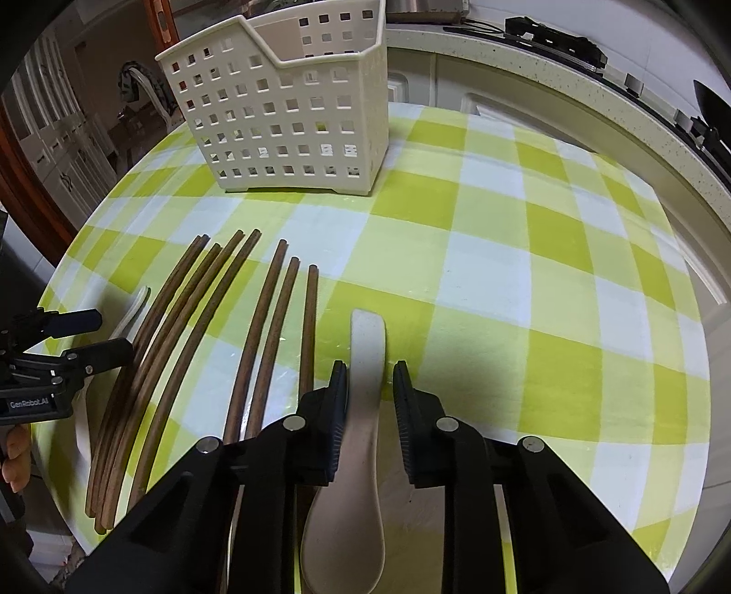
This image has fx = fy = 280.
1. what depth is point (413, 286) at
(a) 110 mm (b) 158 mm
b
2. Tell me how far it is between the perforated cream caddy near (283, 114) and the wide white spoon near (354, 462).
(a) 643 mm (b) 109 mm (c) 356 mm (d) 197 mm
d
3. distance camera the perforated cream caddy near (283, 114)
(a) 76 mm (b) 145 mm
b
